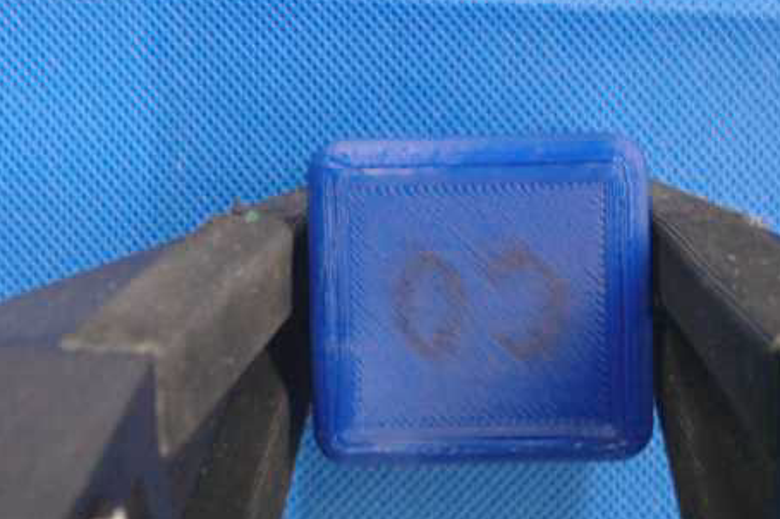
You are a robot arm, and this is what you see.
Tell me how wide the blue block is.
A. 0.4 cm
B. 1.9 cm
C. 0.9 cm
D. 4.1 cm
D

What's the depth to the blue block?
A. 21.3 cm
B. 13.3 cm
B

